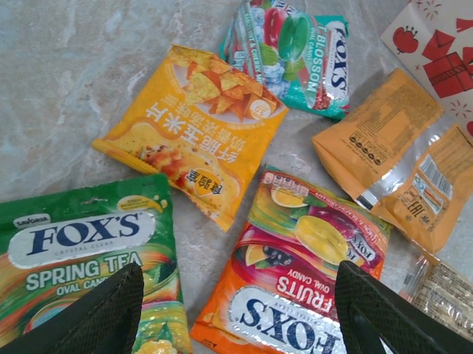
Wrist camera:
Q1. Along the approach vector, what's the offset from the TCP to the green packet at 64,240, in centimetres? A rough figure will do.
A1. Approx. 9 centimetres.

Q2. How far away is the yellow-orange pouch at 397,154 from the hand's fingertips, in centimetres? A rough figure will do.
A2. roughly 24 centimetres

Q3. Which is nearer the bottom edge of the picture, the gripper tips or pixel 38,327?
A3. Pixel 38,327 is closer to the bottom edge than the gripper tips.

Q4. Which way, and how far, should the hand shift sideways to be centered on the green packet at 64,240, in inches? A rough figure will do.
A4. Roughly 5 inches left.

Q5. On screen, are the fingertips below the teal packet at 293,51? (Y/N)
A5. Y.

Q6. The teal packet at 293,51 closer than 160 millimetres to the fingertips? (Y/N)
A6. N

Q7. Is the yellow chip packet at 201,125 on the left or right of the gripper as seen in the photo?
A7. Pretty sure it's left.

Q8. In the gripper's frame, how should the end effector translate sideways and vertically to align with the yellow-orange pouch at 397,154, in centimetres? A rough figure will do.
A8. It's 15 centimetres right and 3 centimetres down.

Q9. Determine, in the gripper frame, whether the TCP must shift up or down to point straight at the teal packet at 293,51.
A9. Move the gripper up.

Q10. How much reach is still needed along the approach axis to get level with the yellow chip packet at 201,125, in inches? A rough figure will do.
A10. About 7 inches, forward only.

